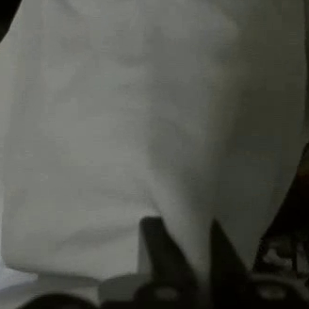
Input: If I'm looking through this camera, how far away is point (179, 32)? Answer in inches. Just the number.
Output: 8
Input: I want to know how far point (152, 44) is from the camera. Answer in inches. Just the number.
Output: 8
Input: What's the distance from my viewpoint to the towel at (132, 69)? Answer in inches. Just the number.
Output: 8
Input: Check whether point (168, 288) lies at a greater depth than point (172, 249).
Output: No.
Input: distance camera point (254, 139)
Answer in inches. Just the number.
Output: 7
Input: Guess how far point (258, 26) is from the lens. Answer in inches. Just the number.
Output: 8
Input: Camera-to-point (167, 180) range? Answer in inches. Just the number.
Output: 7
